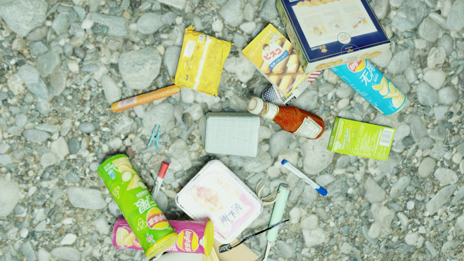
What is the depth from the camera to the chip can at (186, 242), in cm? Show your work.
Edge pixels: (112, 234), (213, 238)
Actual span parallel to the image plane: about 22.1 cm
Span in the image = sqrt((213 - 112)^2 + (238 - 234)^2) = 101 px
Focal length: about 330 px
Distance from the camera = focal length * actual span / span in the image = 330 * 22.1 / 101 = 72.2 cm
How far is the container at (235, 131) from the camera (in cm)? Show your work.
Edge pixels: (204, 134), (258, 134)
Actual span parallel to the image plane: about 11.9 cm
Span in the image = 258 - 204 = 54 px
Distance from the camera = focal length * actual span / span in the image = 330 * 11.9 / 54 = 72.7 cm
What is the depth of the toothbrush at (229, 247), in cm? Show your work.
Edge pixels: (219, 248), (288, 220)
Actual span parallel to the image plane: about 18.2 cm
Span in the image = sqrt((288 - 219)^2 + (248 - 220)^2) = 74 px
Distance from the camera = focal length * actual span / span in the image = 330 * 18.2 / 74 = 81.2 cm
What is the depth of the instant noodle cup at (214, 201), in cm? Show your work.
Edge pixels: (192, 177), (246, 227)
Actual span parallel to the image plane: about 16.9 cm
Span in the image = sqrt((246 - 192)^2 + (227 - 177)^2) = 74 px
Distance from the camera = focal length * actual span / span in the image = 330 * 16.9 / 74 = 75.4 cm
